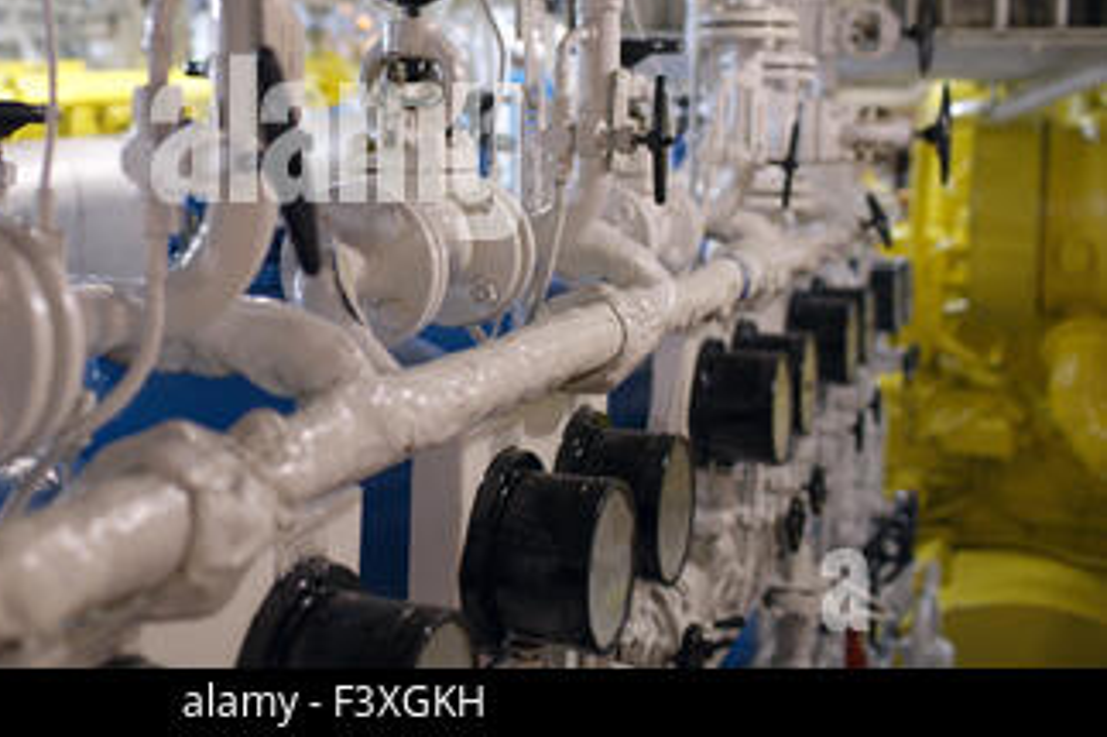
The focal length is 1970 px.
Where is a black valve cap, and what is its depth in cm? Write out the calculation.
Location: (351, 625)
Opposite edges: (255, 618), (471, 642)
Span in the image = sqrt((471 - 255)^2 + (642 - 618)^2) = 217 px
True span: about 17.3 cm
Distance from the camera = focal length * true span / span in the image = 1970 * 17.3 / 217 = 157.1 cm
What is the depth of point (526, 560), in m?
1.857
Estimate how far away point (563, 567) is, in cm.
184.5
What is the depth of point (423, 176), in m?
1.885
